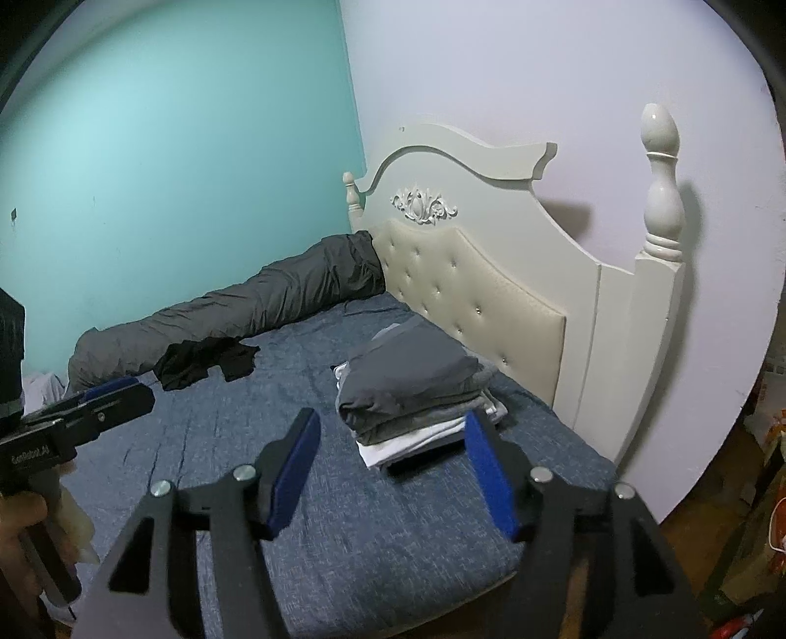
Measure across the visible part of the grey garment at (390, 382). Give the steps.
Actual span ~ 22.0 cm
Endpoints: (336, 408), (464, 348)
Span in pixels = sqrt((464 - 336)**2 + (408 - 348)**2) = 141 px
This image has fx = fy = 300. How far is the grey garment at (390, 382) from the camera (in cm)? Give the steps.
Distance = focal length * actual span / span in pixels = 300 * 22.0 / 141 = 46.8 cm
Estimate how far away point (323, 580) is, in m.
0.34
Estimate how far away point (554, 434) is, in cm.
47.1
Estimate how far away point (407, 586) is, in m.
0.32
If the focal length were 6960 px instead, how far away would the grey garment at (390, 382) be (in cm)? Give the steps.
Distance = focal length * actual span / span in pixels = 6960 * 22.0 / 141 = 1086.0 cm
